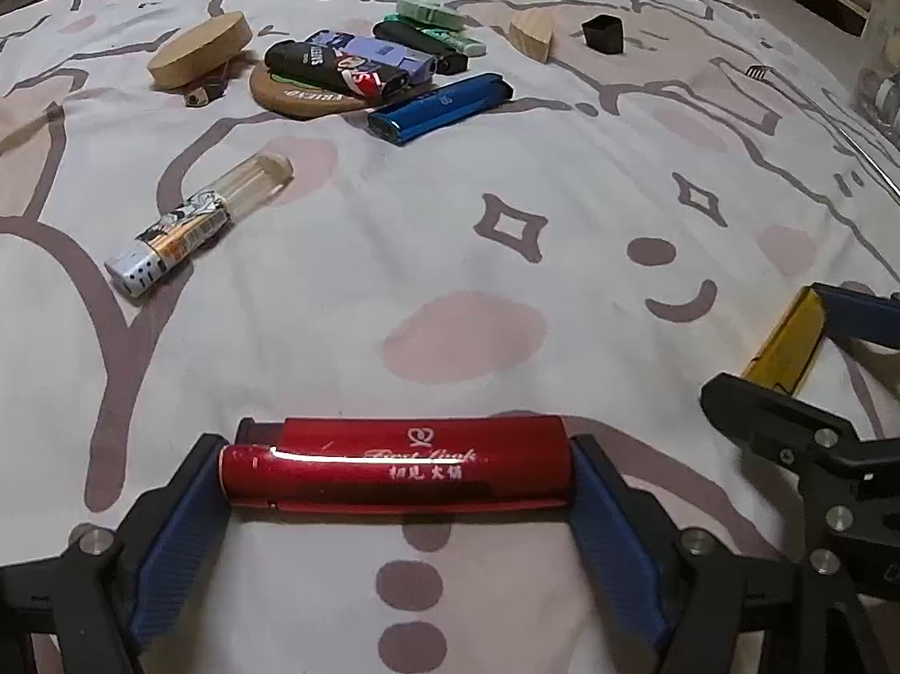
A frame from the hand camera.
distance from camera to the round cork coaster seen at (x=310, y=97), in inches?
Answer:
Depth: 8 inches.
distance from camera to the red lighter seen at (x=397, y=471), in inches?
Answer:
Depth: 4 inches.
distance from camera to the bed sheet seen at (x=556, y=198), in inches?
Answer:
Depth: 7 inches.
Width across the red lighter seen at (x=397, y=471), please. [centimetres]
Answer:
2 centimetres
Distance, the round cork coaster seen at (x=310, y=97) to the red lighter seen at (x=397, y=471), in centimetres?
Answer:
About 18 centimetres apart.
